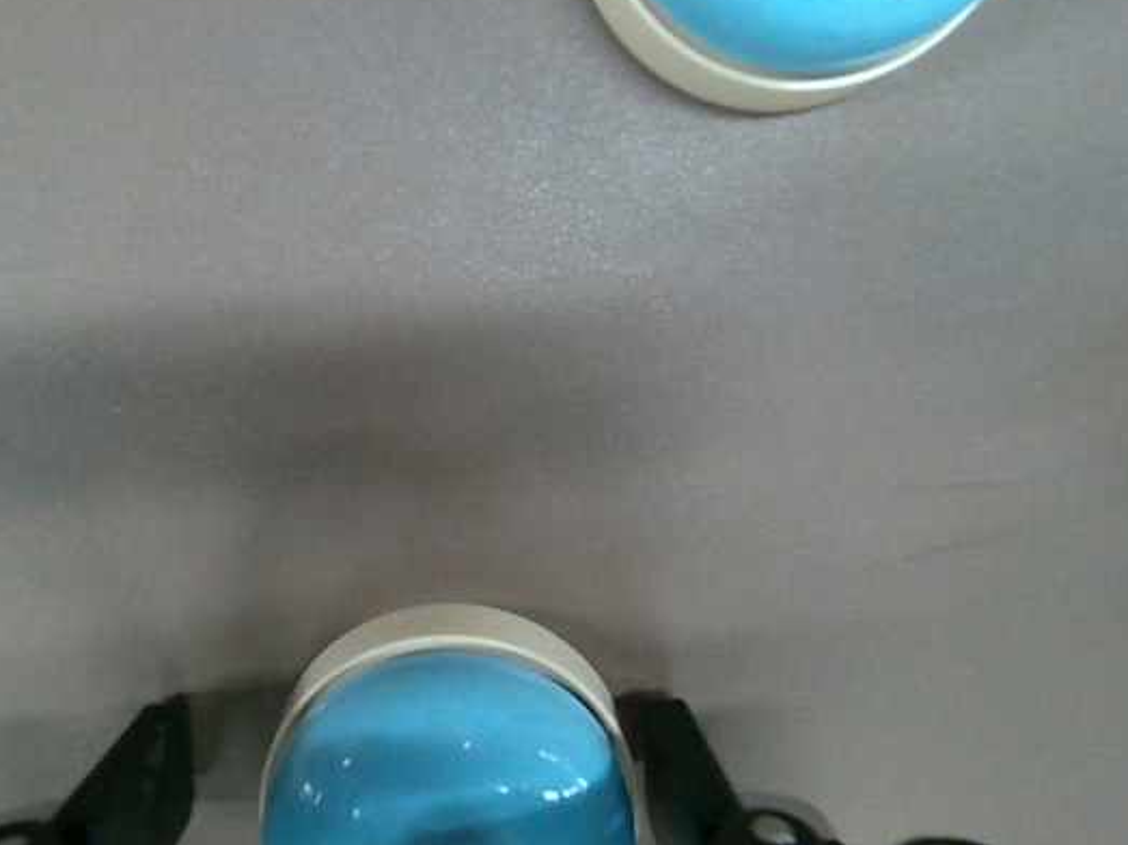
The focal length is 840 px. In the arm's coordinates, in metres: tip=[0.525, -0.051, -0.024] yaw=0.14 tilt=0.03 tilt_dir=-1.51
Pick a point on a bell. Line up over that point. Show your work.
Bell: at (447, 792)
Going straight down, the gripper lands at: (415, 723)
Error right in the image ≈ 0.008 m
Error up in the image ≈ 0.015 m, after correcting for the viewing angle (in raw pixels, the point is below the landing spot)
Image right, in the arm's axes = (cos(yaw), sin(yaw)) = (cos(0.14), sin(0.14)) = (0.990, 0.140)
Image up, in the arm's axes = (-sin(yaw), cos(yaw)) = (-0.140, 0.990)
Move = error right × image right + error up × image up = 0.008 × (0.990, 0.140) + 0.015 × (-0.140, 0.990) = (0.006, 0.016) m
Target = tip + move = (0.525, -0.051) + (0.006, 0.016) = (0.531, -0.035) m
Distance to move = √(0.006² + 0.016²) = 0.017 m
Lined up before moving (within 0.02 m)? 0.017 < 0.02, so yes
